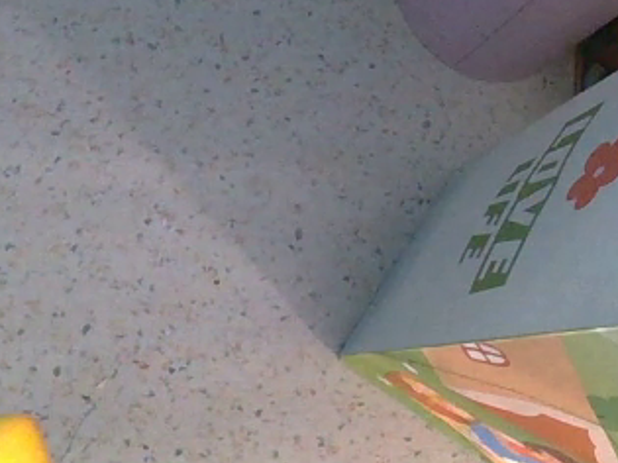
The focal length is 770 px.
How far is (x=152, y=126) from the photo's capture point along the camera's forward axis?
33.9 centimetres

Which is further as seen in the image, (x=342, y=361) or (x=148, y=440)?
(x=342, y=361)

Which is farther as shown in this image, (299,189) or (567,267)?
(299,189)

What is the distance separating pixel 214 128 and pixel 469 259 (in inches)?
5.62

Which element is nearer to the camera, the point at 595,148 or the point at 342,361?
the point at 595,148

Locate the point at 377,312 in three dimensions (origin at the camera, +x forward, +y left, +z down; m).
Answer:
(0.327, -0.030, 0.034)

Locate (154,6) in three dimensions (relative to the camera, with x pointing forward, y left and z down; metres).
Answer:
(0.348, 0.069, -0.101)

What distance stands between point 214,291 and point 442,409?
107 mm

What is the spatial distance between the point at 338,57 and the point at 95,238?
0.138 metres

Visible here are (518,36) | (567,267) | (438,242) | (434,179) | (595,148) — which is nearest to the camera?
(567,267)

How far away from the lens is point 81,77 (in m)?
0.335

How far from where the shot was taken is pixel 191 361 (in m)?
0.327

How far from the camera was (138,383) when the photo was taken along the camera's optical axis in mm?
320

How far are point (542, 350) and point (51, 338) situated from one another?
20.5cm

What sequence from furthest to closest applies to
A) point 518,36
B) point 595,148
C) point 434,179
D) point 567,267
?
point 434,179, point 518,36, point 595,148, point 567,267

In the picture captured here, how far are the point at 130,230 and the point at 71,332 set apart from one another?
4.6cm

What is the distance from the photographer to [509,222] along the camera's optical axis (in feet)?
0.785

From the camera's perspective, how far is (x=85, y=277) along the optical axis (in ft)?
1.059

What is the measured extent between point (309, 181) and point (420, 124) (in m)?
0.064

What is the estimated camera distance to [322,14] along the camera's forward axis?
0.367 m

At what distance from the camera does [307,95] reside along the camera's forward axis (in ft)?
1.174

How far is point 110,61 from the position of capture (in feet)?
1.113

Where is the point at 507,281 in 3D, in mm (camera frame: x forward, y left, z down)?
(214, -57, 14)
